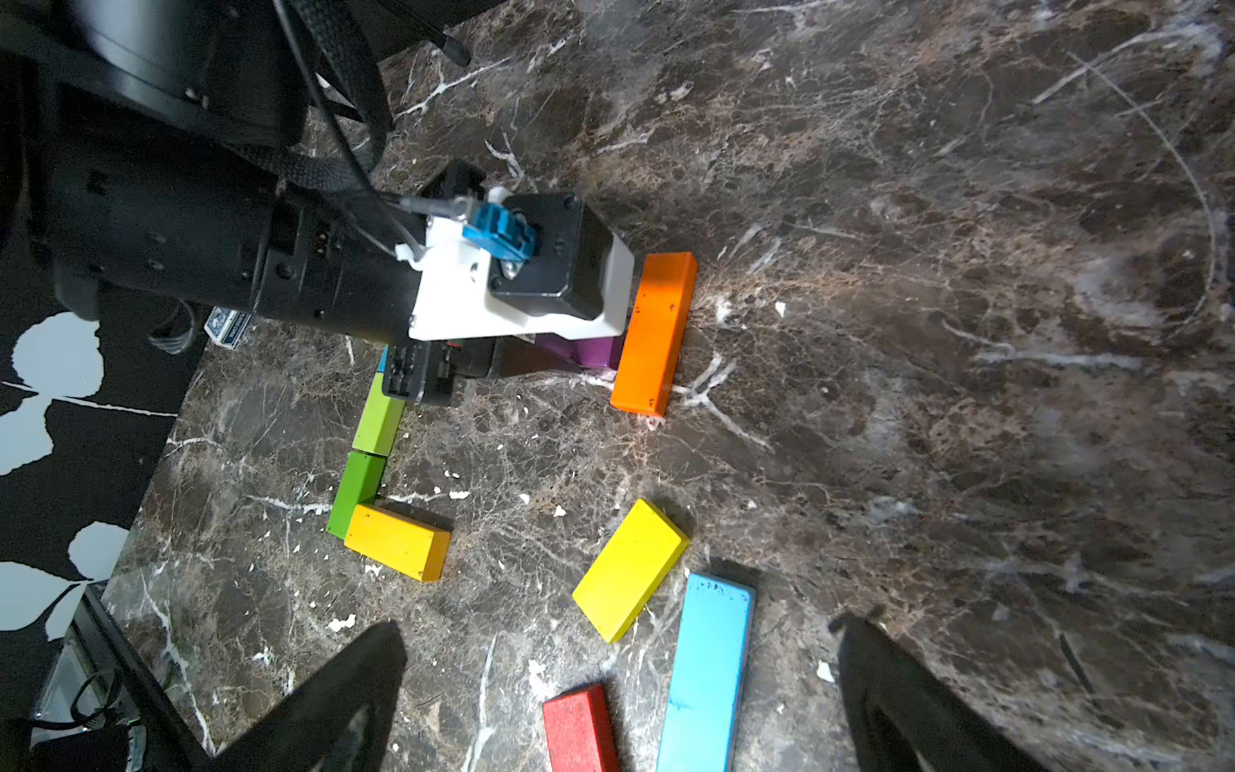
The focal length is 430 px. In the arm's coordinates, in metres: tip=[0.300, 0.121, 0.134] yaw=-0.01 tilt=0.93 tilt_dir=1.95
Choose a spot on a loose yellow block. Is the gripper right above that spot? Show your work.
Loose yellow block: pixel (628, 570)
Going straight down, the gripper lands at: (731, 612)
Offset right in the picture ≈ -0.050 m
Offset up in the picture ≈ 0.015 m
Picture right, in the arm's axes = (cos(yaw), sin(yaw)) = (cos(-0.01), sin(-0.01)) = (1.000, -0.010)
Picture up, in the arm's axes = (-sin(yaw), cos(yaw)) = (0.010, 1.000)
Move = offset right * picture right + offset up * picture up = -0.050 * (1.000, -0.010) + 0.015 * (0.010, 1.000) = (-0.050, 0.015) m
Target = tip + move = (0.300, 0.121) + (-0.050, 0.015) = (0.250, 0.136) m
Length of the move = sqrt((-0.050)^2 + 0.015^2) = 0.052 m
Lined up (within 0.02 m)? 0.052 >= 0.02, so no
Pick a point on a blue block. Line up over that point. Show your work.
Blue block: pixel (709, 668)
Going straight down, the gripper lands at: (731, 612)
Offset right in the picture ≈ -0.012 m
Offset up in the picture ≈ -0.021 m
Picture right, in the arm's axes = (cos(yaw), sin(yaw)) = (cos(-0.01), sin(-0.01)) = (1.000, -0.010)
Picture up, in the arm's axes = (-sin(yaw), cos(yaw)) = (0.010, 1.000)
Move = offset right * picture right + offset up * picture up = -0.012 * (1.000, -0.010) + (-0.021) * (0.010, 1.000) = (-0.012, -0.021) m
Target = tip + move = (0.300, 0.121) + (-0.012, -0.021) = (0.288, 0.100) m
Length of the move = sqrt((-0.012)^2 + (-0.021)^2) = 0.024 m
Lined up before moving (within 0.02 m)? 0.024 >= 0.02, so no
